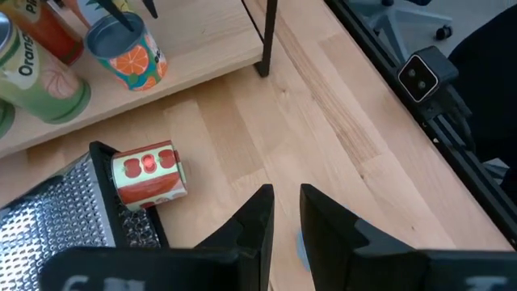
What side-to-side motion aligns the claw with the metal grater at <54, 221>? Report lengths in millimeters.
199 to the left
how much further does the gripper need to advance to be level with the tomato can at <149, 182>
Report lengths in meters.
0.126
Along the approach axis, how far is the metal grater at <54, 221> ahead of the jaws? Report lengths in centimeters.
10.2
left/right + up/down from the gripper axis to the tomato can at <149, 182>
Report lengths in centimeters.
11.7 to the left; 6.0 down
